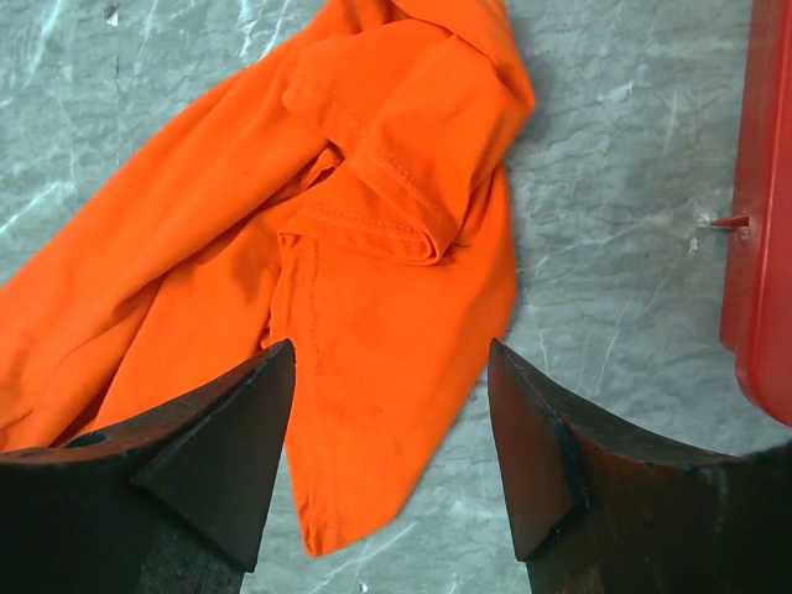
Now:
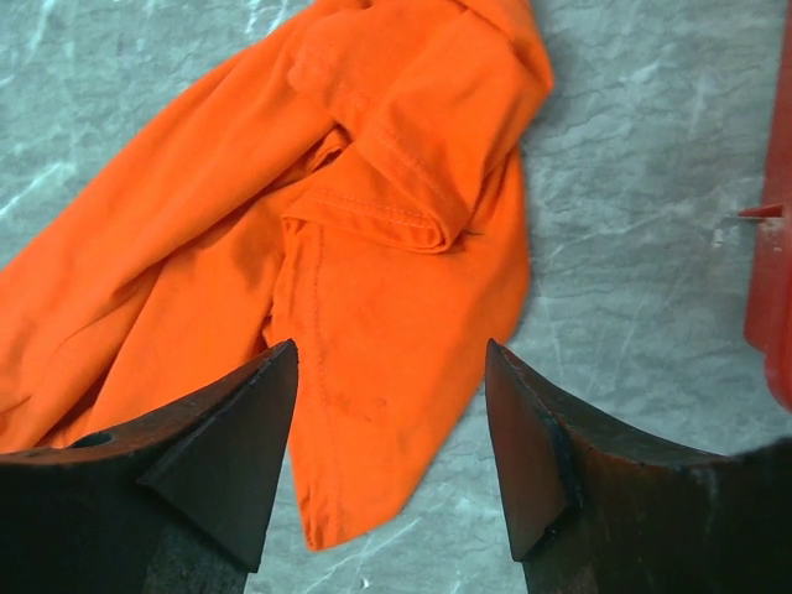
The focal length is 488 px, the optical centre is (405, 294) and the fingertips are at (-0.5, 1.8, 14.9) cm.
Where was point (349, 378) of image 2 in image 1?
[345, 387]
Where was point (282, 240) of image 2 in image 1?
[279, 255]
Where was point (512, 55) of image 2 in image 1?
[496, 77]
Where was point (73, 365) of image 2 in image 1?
[74, 380]
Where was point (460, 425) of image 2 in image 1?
[453, 430]
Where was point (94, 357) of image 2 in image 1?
[95, 371]
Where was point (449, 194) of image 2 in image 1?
[439, 209]
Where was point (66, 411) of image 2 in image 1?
[67, 425]
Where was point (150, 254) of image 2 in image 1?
[150, 270]
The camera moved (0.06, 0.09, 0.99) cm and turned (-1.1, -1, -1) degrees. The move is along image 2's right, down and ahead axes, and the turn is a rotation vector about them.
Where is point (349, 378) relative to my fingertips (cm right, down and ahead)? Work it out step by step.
Match in image 1: (345, 387)
Lens distortion: small
Corrected for the turn = (345, 387) rotated by (1.1, 1, 1) degrees = (352, 376)
Parallax in x = 352 − 349 = 3 px, too small to triangulate
Estimated depth ≈ 24.8 cm
Right of the camera = (x − centre x) × depth ÷ focal length = (349 − 405) × 24.8 ÷ 488 = -2.8 cm
Down from the camera = (y − centre y) × depth ÷ focal length = (378 − 294) × 24.8 ÷ 488 = 4.3 cm
From the fingertips = (right, down, depth) − fingertips = (-2.8, 4.3, 24.8) − (-0.5, 1.8, 14.9) = (-2.3, 2.5, 9.9) cm
Between the fingers? no
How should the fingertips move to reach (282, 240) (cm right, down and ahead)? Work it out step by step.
Match in image 1: (279, 255)
Lens distortion: small
Corrected for the turn = (279, 255) rotated by (1.1, 1, 1) degrees = (289, 244)
Parallax in x = 289 − 282 = 7 px, too small to triangulate
Estimated depth ≈ 26.6 cm
Right of the camera = (x − centre x) × depth ÷ focal length = (282 − 405) × 26.6 ÷ 488 = -6.7 cm
Down from the camera = (y − centre y) × depth ÷ focal length = (240 − 294) × 26.6 ÷ 488 = -2.9 cm
From the fingertips = (right, down, depth) − fingertips = (-6.7, -2.9, 26.6) − (-0.5, 1.8, 14.9) = (-6.2, -4.7, 11.7) cm
Between the fingers? no
